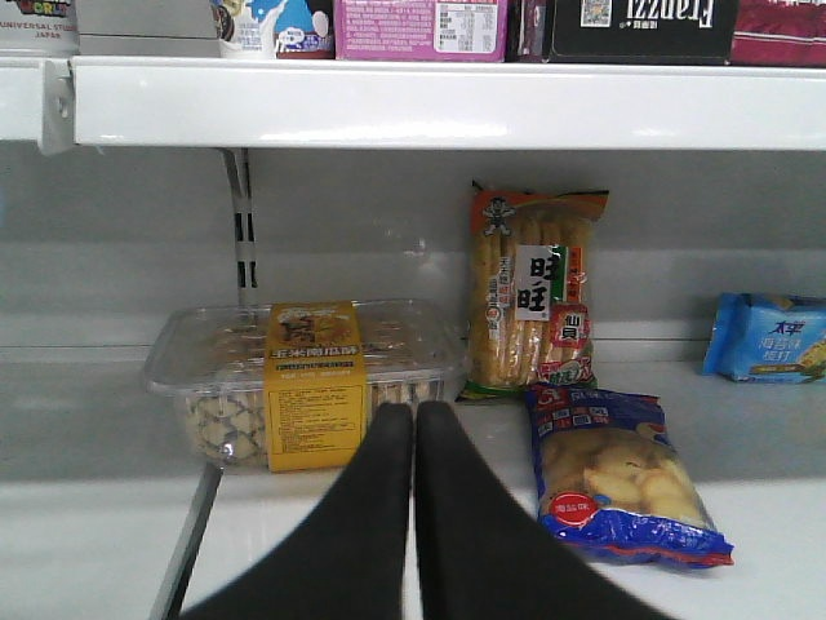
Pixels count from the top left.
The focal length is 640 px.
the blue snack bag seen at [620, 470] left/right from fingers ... right by 5.8 inches
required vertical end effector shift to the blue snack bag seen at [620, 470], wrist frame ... down by 8.1 inches
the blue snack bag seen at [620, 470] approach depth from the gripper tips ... 10.6 inches
